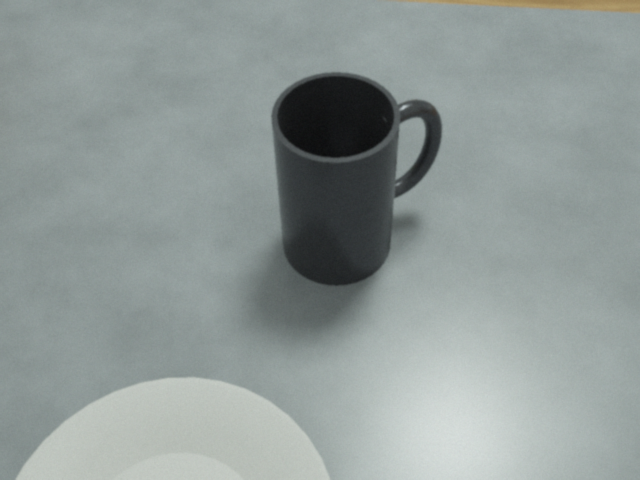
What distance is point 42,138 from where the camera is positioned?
566mm

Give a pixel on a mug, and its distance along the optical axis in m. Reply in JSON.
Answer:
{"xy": [346, 191], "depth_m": 0.421}

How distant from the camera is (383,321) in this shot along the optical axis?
1.547ft

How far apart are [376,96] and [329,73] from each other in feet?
0.092

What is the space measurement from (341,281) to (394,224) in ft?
0.185

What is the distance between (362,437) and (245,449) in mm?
60

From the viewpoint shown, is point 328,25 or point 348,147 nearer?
point 348,147

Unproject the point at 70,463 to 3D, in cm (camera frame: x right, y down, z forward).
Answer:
(-12.3, 11.0, 41.0)

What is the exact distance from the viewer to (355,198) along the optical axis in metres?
0.427

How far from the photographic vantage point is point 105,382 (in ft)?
1.481

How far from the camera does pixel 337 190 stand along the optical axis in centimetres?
42.0

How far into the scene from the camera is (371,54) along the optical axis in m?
0.612

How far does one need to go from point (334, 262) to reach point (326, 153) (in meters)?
0.066

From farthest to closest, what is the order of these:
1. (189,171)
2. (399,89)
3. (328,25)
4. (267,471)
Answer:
(328,25) → (399,89) → (189,171) → (267,471)

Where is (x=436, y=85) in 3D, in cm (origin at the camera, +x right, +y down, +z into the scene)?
(8.2, -10.9, 59.0)

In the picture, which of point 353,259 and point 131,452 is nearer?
point 131,452

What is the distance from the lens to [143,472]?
41.6 cm

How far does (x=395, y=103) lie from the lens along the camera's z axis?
0.428 metres
